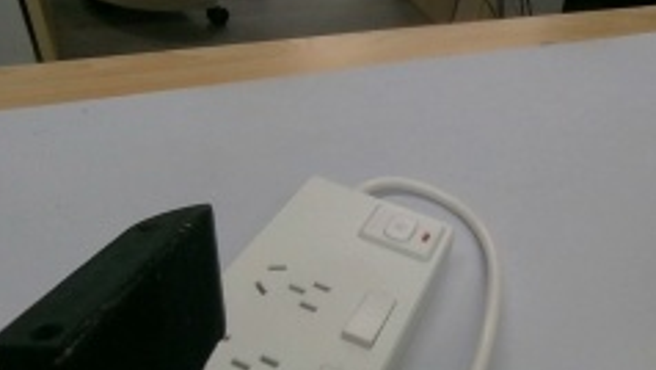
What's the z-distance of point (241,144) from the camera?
Its depth is about 0.394 metres.
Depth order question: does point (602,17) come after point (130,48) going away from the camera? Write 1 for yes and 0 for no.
0
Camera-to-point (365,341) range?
0.247 metres, roughly.
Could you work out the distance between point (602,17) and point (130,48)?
The distance is about 1.375 metres.
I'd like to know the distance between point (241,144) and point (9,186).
It's about 0.127 metres.
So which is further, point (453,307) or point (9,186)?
Point (9,186), by depth.
